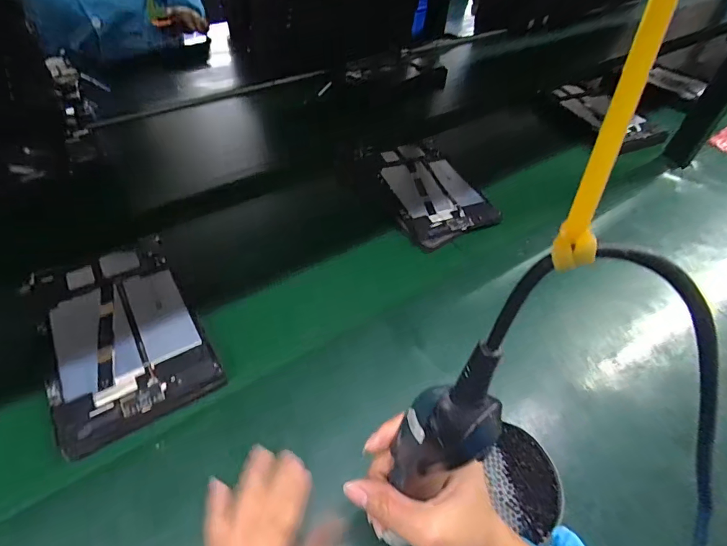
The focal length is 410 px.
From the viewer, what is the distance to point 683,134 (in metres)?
0.693

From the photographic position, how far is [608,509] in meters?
0.390

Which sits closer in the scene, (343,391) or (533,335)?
(343,391)

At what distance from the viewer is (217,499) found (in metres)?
0.344

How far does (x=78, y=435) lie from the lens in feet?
1.215

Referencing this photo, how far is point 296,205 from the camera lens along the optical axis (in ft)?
2.172

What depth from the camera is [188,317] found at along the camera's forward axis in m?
0.467

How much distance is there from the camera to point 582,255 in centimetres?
13.1

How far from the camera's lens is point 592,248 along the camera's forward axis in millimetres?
129

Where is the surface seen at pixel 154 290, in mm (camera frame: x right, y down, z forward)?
(-249, 20, 490)

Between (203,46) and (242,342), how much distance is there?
3.027ft

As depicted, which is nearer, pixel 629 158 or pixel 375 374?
pixel 375 374

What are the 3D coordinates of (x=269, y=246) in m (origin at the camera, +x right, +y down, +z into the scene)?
(-0.147, -0.042, 0.643)

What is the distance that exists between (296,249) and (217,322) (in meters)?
0.207

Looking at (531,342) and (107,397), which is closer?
(107,397)

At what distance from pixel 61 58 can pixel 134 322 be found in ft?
2.628

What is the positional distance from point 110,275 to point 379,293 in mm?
330

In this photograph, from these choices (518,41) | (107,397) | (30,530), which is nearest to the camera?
(30,530)

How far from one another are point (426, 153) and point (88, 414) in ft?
2.035

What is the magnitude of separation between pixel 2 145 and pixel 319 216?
0.552m

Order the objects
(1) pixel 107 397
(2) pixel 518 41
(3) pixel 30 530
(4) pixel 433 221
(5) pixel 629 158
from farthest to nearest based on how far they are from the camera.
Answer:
1. (2) pixel 518 41
2. (5) pixel 629 158
3. (4) pixel 433 221
4. (1) pixel 107 397
5. (3) pixel 30 530

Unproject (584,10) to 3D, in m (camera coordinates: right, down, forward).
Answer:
(0.671, -0.797, 1.247)

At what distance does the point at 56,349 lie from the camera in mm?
431
